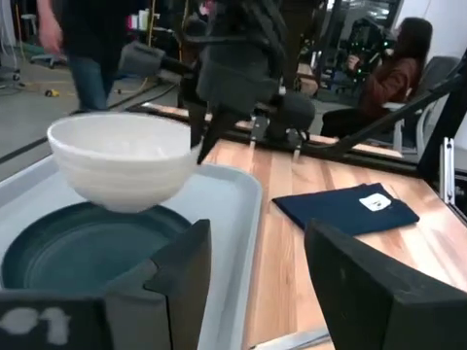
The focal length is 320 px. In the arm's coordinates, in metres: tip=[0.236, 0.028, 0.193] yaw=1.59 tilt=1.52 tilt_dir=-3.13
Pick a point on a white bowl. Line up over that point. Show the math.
White bowl: at (123, 159)
Spot straight below the gripper: below the image
Error right in the image ≈ -0.094 m
Error up in the image ≈ 0.145 m
Image right, in the arm's axes = (cos(yaw), sin(yaw)) = (cos(1.59), sin(1.59)) = (-0.019, 1.000)
Image up, in the arm's axes = (-sin(yaw), cos(yaw)) = (-1.000, -0.019)
Move = error right * image right + error up * image up = -0.094 * (-0.019, 1.000) + 0.145 * (-1.000, -0.019) = (-0.143, -0.097) m
New position = tip + move = (0.236, 0.028) + (-0.143, -0.097) = (0.093, -0.069) m
Distance to move = sqrt((-0.143)^2 + (-0.097)^2) = 0.173 m
Lined up before the move (within 0.02 m)? 0.173 >= 0.02, so no
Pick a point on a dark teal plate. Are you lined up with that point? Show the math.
Dark teal plate: at (90, 258)
Spot straight below the gripper: below the image
Error right in the image ≈ -0.140 m
Error up in the image ≈ 0.189 m
Image right, in the arm's axes = (cos(yaw), sin(yaw)) = (cos(1.59), sin(1.59)) = (-0.019, 1.000)
Image up, in the arm's axes = (-sin(yaw), cos(yaw)) = (-1.000, -0.019)
Move = error right * image right + error up * image up = -0.140 * (-0.019, 1.000) + 0.189 * (-1.000, -0.019) = (-0.186, -0.144) m
New position = tip + move = (0.236, 0.028) + (-0.186, -0.144) = (0.050, -0.116) m
Distance to move = sqrt((-0.186)^2 + (-0.144)^2) = 0.235 m
Lined up (within 0.02 m)? 0.235 >= 0.02, so no
